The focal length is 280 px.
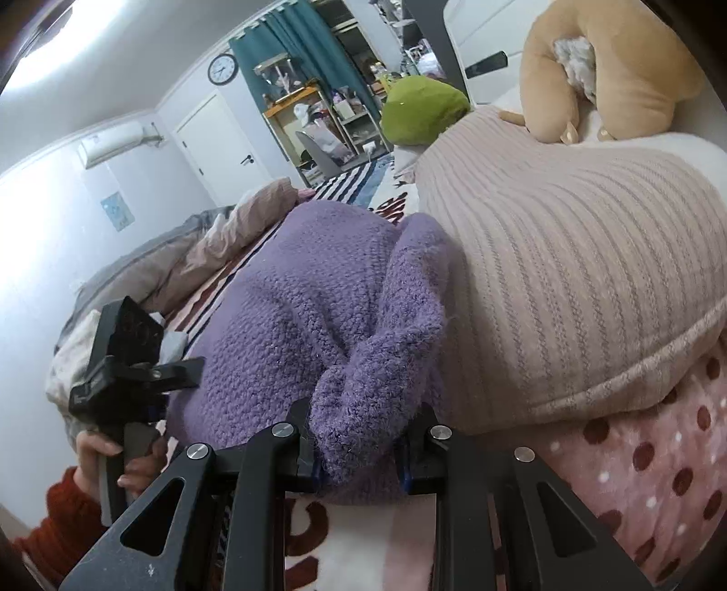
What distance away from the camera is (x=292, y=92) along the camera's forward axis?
215.8cm

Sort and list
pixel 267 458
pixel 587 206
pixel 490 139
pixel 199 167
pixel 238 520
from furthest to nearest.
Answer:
1. pixel 199 167
2. pixel 490 139
3. pixel 587 206
4. pixel 267 458
5. pixel 238 520

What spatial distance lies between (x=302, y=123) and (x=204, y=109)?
1.528 meters

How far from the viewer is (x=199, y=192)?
10.361 feet

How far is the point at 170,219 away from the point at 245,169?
1.121 metres

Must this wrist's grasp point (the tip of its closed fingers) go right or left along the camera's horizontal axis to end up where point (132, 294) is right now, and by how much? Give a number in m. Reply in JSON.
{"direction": "left", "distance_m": 0.663}

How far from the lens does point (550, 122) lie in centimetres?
30.4

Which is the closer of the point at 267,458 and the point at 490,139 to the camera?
the point at 267,458

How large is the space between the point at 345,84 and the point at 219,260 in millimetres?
2483

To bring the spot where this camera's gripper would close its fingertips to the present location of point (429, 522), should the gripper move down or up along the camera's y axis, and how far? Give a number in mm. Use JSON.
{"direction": "down", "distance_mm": 92}

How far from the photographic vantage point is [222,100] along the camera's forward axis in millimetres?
2396

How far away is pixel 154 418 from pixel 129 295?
2.363 ft

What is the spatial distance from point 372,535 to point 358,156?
6.747ft

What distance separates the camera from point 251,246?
2.980ft

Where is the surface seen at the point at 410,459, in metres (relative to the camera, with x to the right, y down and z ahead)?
(0.015, 0.043, 0.070)

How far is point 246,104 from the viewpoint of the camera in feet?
8.006

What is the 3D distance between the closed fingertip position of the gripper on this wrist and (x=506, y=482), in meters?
0.083

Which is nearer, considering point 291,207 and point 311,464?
point 311,464

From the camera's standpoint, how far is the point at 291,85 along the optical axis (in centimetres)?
212.5

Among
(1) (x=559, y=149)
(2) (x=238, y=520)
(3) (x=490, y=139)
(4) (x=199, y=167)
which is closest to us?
(2) (x=238, y=520)

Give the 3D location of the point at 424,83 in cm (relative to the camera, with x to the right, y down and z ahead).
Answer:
(19.0, -63.6, 58.7)

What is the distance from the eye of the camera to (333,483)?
72 mm

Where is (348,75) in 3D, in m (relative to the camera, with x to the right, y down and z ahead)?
(-0.086, -2.351, 2.097)

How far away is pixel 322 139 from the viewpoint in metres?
1.684

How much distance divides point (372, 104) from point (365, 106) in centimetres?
7.1

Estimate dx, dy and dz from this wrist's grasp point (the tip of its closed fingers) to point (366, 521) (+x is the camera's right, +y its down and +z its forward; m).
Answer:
(0.005, 0.103, 0.015)

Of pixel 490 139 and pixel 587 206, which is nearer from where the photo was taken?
pixel 587 206
